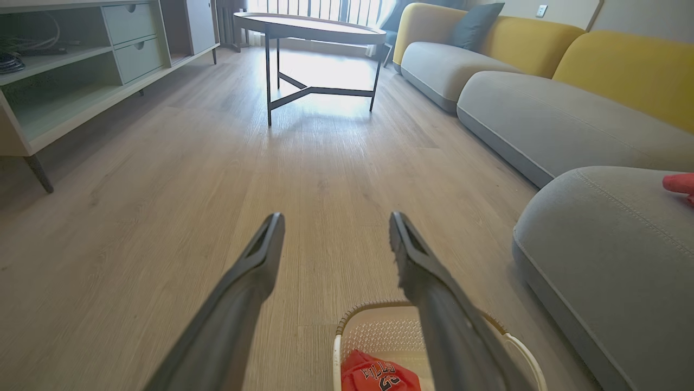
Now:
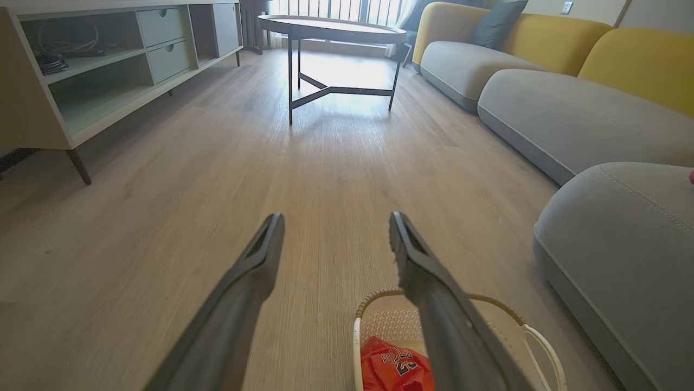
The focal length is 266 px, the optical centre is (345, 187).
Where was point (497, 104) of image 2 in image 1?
[476, 106]
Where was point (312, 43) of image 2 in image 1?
[292, 41]
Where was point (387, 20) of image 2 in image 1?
[368, 20]
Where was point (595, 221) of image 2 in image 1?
[573, 225]
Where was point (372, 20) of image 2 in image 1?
[352, 20]
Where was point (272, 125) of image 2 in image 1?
[250, 126]
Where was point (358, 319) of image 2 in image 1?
[338, 336]
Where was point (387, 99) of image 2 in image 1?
[368, 99]
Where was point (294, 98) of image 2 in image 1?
[273, 98]
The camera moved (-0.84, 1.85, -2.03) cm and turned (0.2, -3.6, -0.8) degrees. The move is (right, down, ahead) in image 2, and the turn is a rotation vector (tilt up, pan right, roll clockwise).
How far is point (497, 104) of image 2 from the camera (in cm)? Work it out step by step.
Same point in image 1: (476, 106)
Lens distortion: small
Without the rotation = (476, 106) rotated by (-0.2, 3.6, 0.8) degrees = (498, 106)
Disparity in y = 106 - 104 = 2 px, too small to triangulate
Depth by eye: about 146.6 cm
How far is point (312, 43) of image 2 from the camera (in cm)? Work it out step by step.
Same point in image 1: (292, 41)
Lens distortion: small
Without the rotation = (292, 41) rotated by (-0.2, 3.6, 0.8) degrees = (311, 43)
Disparity in x = 311 - 312 = -1 px, too small to triangulate
Depth by eye: about 316.5 cm
